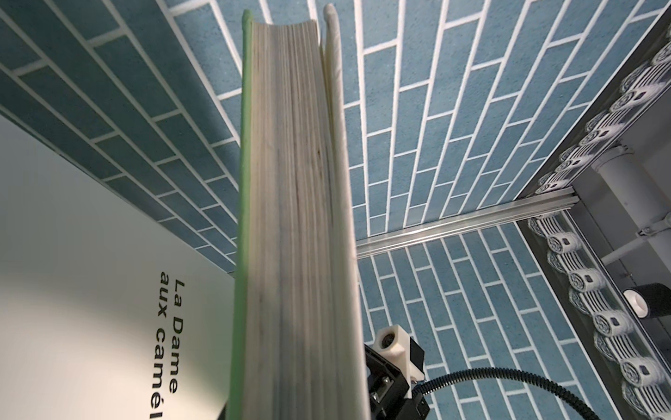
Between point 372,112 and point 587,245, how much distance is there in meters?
0.590

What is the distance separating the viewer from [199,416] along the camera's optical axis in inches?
7.84

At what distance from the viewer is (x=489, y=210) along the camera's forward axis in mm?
753

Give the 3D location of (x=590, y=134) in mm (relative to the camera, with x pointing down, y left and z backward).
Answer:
(-114, -409, -577)

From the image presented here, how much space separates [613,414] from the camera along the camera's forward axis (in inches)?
23.07

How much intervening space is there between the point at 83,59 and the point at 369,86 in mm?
295

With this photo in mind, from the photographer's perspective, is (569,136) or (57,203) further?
(569,136)

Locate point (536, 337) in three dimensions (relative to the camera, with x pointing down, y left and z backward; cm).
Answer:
(23.2, -38.1, -65.0)

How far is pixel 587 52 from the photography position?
41.8 centimetres

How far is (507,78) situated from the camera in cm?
42.2

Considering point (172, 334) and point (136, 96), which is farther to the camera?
point (136, 96)

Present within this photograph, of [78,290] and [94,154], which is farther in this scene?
[94,154]

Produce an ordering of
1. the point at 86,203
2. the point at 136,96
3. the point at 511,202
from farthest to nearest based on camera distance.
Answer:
the point at 511,202 > the point at 136,96 > the point at 86,203

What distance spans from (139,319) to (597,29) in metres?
0.516

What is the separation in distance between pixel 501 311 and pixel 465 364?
0.415ft

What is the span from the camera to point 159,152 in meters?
0.374

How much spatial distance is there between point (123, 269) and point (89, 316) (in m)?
0.032

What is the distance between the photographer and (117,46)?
0.262 metres

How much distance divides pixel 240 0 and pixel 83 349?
268mm

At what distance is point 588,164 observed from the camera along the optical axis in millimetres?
675

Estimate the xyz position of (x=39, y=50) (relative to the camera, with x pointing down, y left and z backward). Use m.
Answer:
(-0.133, 0.263, -0.246)

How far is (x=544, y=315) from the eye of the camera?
2.188ft

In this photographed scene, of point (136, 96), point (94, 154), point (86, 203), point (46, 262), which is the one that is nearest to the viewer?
point (46, 262)
